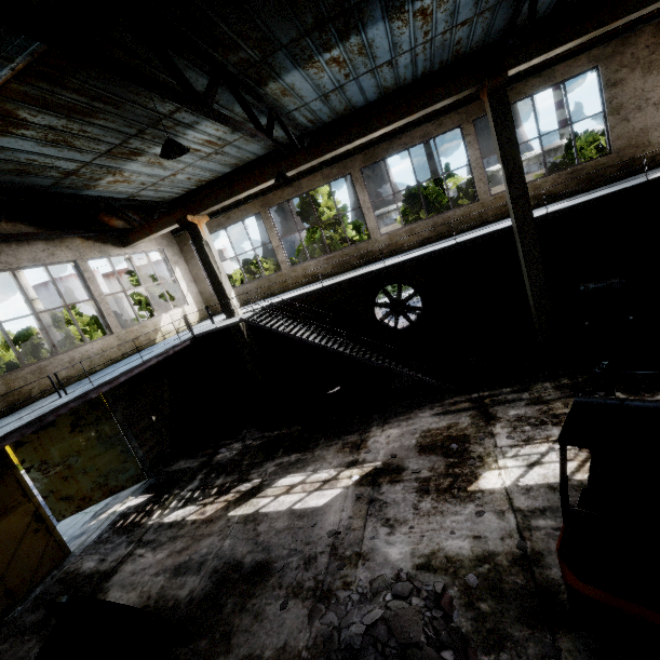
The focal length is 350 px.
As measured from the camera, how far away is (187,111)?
8879 millimetres

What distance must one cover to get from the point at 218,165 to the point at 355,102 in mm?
5564

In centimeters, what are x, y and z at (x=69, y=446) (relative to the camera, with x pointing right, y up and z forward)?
(-829, -372, 1112)

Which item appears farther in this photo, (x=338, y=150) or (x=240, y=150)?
(x=240, y=150)

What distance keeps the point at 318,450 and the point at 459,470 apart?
13.4 ft

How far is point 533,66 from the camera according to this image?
1079 cm

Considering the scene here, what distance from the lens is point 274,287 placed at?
50.6ft

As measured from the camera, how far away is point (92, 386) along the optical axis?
27.8ft

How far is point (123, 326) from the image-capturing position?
43807mm

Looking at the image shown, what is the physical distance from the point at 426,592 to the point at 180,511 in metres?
7.06

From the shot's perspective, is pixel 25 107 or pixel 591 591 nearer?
pixel 591 591

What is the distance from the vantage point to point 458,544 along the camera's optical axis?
5695 millimetres

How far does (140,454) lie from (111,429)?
4.10ft

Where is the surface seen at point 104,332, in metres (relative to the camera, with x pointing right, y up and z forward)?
(-23.42, -0.23, 36.18)

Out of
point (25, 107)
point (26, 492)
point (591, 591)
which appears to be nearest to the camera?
point (591, 591)

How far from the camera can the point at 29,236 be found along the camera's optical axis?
9.72 meters

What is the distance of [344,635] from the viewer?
481cm

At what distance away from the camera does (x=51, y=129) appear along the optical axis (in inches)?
303

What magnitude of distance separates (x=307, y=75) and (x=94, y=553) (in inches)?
538

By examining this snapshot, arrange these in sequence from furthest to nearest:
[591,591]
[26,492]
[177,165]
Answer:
[177,165] > [26,492] > [591,591]

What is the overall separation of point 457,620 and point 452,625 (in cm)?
10

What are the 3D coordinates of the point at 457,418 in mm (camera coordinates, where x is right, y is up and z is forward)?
(3349, -2323, 9027)
